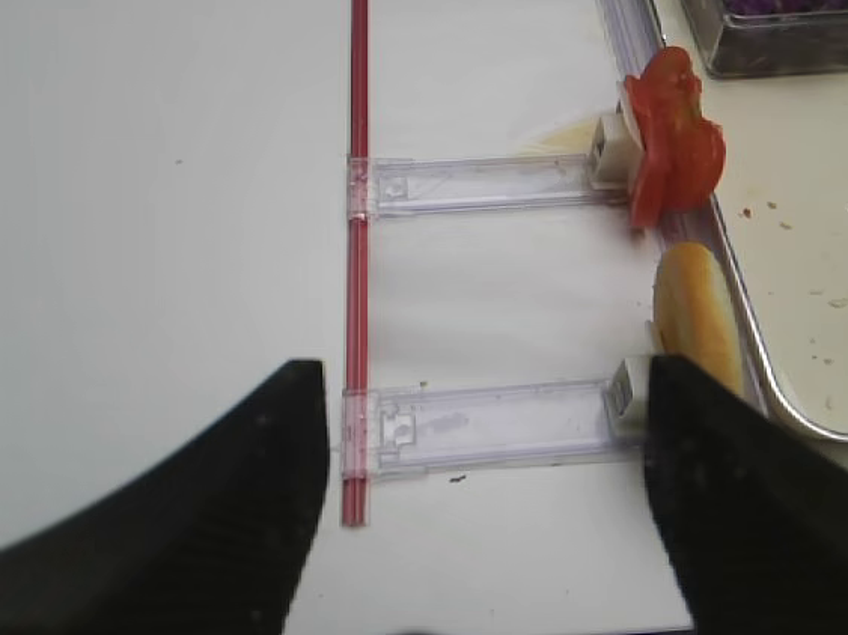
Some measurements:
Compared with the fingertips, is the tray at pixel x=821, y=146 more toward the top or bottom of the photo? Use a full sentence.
The tray at pixel x=821, y=146 is nearer the top of the photo than the fingertips.

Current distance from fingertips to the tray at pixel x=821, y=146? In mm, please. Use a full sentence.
Measured at the fingertips, my distance to the tray at pixel x=821, y=146 is 371 mm.

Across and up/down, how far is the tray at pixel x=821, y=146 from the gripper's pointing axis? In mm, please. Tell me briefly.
The gripper should go 196 mm right and 36 mm down.

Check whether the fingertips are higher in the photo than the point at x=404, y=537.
Yes.

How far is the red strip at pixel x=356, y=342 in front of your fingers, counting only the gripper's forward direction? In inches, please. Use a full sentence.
Along where the gripper points, the separation between its tips and the red strip at pixel x=356, y=342 is 8.3 in.

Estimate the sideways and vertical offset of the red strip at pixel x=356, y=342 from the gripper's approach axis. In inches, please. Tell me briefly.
You'd move 2.4 in left and 4.2 in down.

